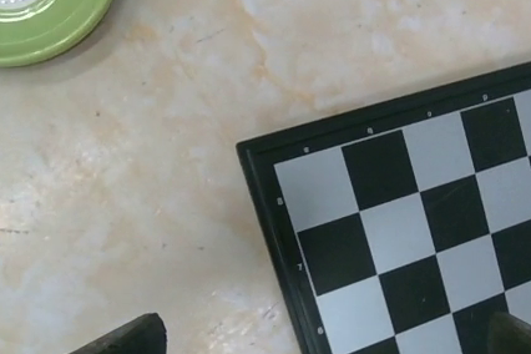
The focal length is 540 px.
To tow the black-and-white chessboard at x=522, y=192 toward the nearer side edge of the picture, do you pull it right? yes
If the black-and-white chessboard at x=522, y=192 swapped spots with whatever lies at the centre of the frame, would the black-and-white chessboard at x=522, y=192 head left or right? left
